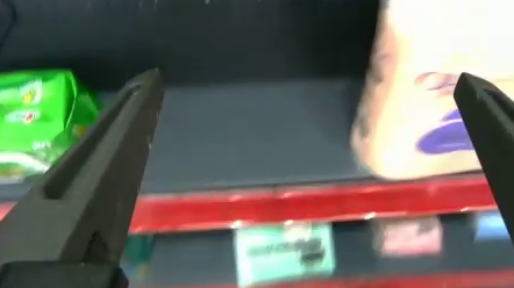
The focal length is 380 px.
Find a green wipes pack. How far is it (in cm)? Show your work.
Location: (285, 252)
Opposite edges: (236, 258), (333, 248)
Span in pixels = √((333 - 236)² + (258 - 248)²) = 98 px
True span ≈ 16.9 cm
Depth = focal length · true span / span in pixels = 380 · 16.9 / 98 = 65.5 cm
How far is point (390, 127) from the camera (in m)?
0.317
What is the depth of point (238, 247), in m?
0.649
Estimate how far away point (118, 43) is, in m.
0.485
